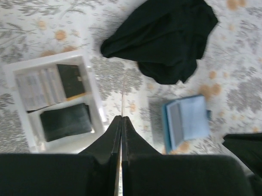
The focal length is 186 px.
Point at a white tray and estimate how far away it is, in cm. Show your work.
Pixel: (11, 71)
Edge pixels: (19, 115), (97, 92)
Size in the image = sqrt((97 - 19)^2 + (115 - 92)^2) = 81 px
True size: about 11.6 cm
Distance from the camera = focal length * true size / size in the image = 186 * 11.6 / 81 = 26.6 cm
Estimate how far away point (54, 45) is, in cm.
34.5
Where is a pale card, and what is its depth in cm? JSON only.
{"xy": [123, 93], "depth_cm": 39.2}
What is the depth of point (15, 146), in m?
0.324
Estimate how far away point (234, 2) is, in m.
0.499
